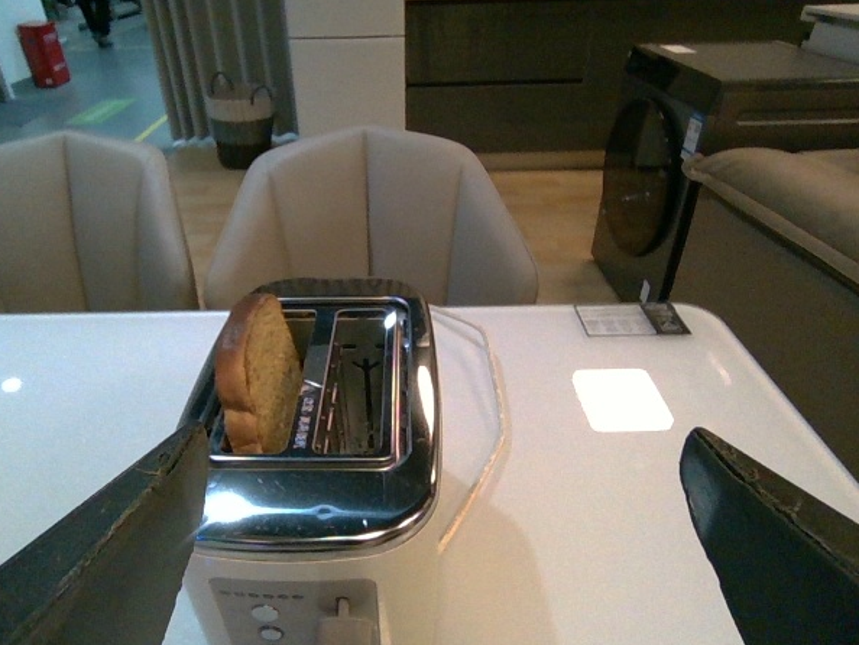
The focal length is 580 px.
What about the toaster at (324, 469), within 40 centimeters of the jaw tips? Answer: Yep
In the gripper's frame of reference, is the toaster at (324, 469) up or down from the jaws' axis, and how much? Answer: Down 14.4 centimeters
